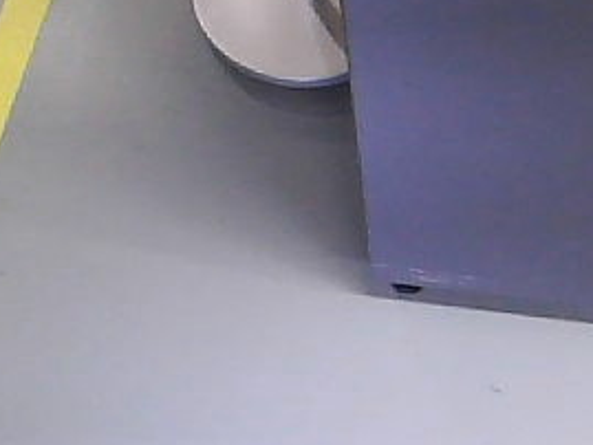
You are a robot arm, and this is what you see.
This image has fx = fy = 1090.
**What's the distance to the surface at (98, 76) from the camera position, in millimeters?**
1339 millimeters.

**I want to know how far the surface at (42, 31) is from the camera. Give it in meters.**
1.378 meters.

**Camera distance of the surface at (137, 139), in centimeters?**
129.1 centimeters.

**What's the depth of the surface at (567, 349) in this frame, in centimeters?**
110.3 centimeters.

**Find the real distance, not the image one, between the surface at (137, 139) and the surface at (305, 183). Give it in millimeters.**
202 millimeters.

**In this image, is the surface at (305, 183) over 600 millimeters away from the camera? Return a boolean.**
True

